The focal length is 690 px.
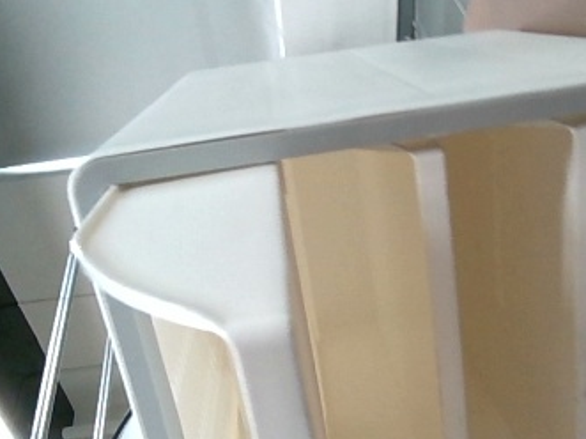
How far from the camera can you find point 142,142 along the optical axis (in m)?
0.276

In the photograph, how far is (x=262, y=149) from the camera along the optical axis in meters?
0.263

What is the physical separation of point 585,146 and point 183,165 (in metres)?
0.162

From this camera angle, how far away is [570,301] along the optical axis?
1.016 ft

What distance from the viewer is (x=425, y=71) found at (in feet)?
1.185

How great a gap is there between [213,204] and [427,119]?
90 millimetres

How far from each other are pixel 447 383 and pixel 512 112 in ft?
0.403

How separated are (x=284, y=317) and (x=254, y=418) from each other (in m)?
0.023

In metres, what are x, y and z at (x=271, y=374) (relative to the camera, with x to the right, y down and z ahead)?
(-0.004, 0.033, 0.144)

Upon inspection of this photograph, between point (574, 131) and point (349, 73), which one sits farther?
point (349, 73)

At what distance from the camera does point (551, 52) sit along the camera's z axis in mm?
370

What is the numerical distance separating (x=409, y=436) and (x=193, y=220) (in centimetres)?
19.9

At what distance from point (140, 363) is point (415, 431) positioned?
15.0 cm

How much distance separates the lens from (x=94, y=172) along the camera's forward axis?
0.262 meters

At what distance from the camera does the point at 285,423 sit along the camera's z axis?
0.477 feet

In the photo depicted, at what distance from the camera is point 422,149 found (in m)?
0.276

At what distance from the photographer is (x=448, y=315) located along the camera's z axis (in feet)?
0.958

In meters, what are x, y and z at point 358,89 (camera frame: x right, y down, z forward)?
(0.033, -0.063, 0.336)

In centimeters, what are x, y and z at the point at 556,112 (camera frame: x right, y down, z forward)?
(10.4, -4.2, 26.2)
